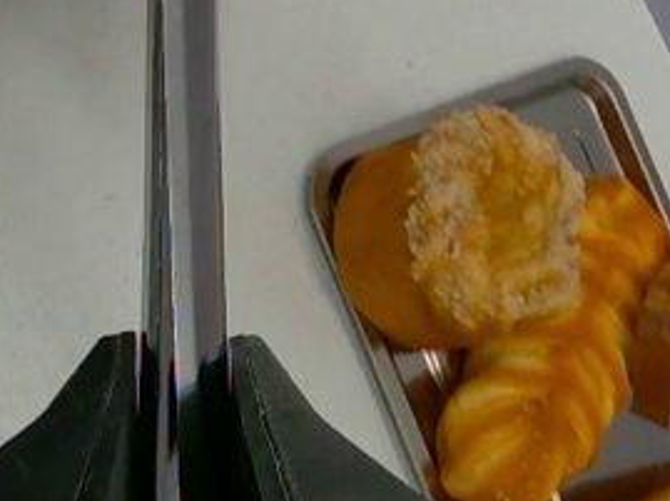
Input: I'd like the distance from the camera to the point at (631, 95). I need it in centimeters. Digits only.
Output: 69.2
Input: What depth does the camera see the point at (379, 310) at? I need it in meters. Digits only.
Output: 0.521
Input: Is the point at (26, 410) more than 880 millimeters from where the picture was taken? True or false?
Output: False.
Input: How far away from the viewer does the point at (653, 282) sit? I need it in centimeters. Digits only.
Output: 59.9
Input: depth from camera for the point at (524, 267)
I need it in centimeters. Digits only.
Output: 50.3
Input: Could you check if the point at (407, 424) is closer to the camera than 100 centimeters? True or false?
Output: True.
